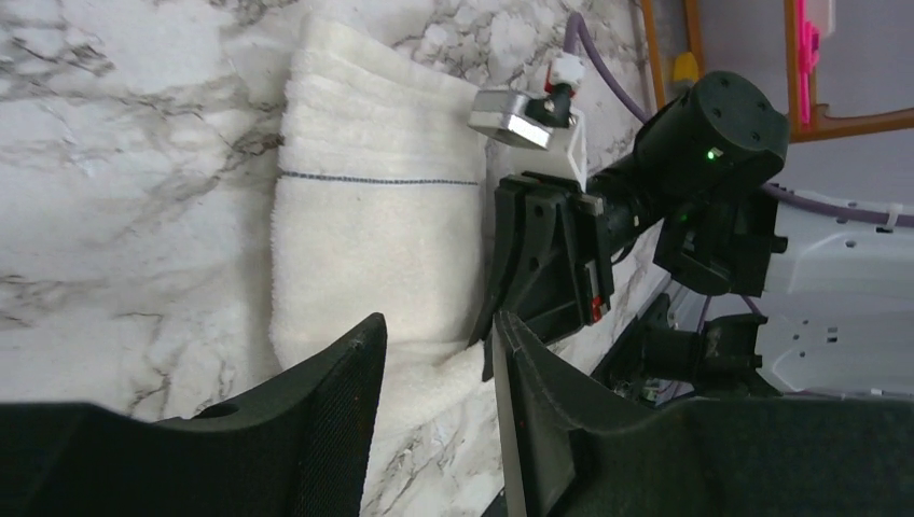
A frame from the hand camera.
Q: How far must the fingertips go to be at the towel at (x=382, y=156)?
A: approx. 14.8 cm
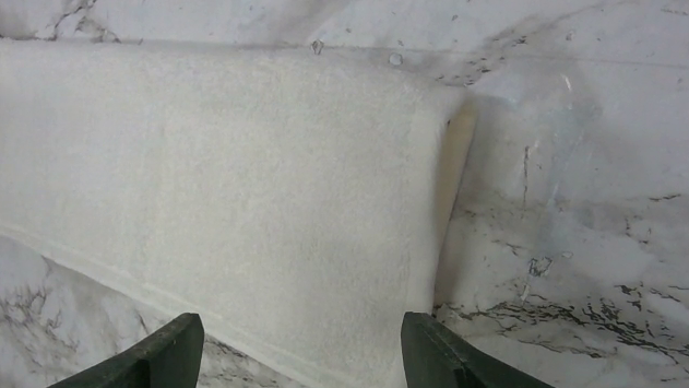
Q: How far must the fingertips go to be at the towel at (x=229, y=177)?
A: approx. 13.5 cm
